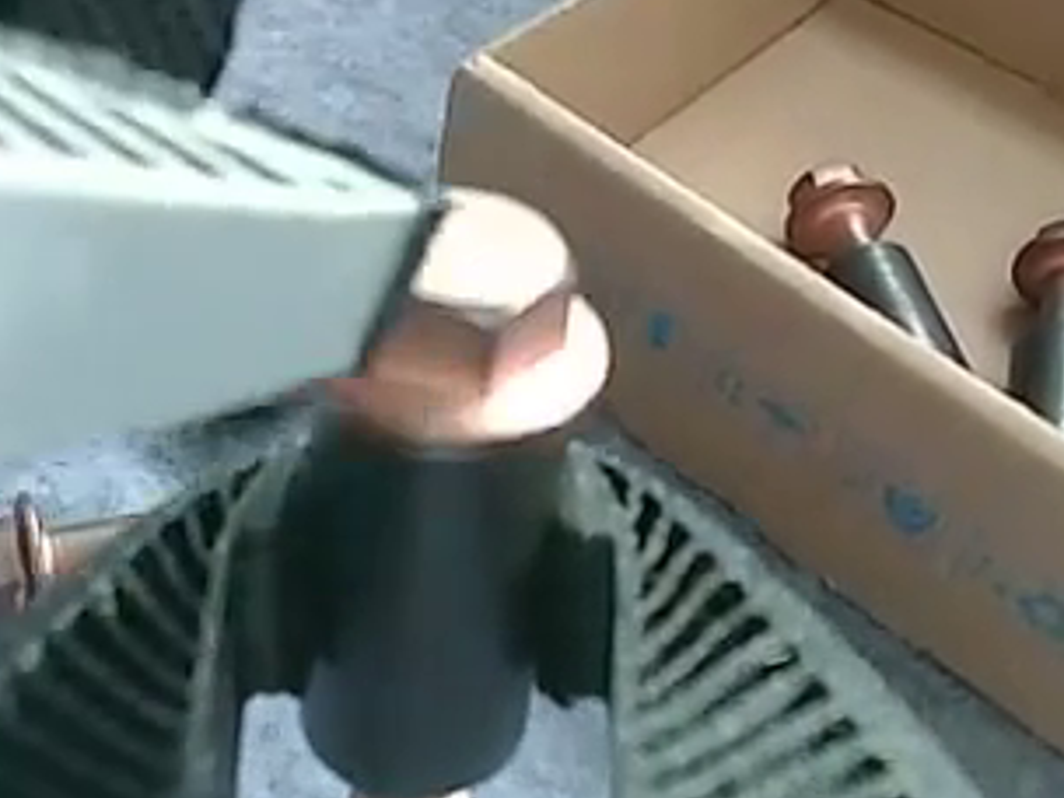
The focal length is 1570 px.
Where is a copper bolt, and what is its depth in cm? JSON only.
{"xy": [841, 208], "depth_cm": 28.5}
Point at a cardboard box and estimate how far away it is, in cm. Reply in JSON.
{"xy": [950, 8], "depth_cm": 35.2}
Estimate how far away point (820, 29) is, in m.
0.353
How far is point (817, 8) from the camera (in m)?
0.359
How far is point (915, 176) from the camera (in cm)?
32.0
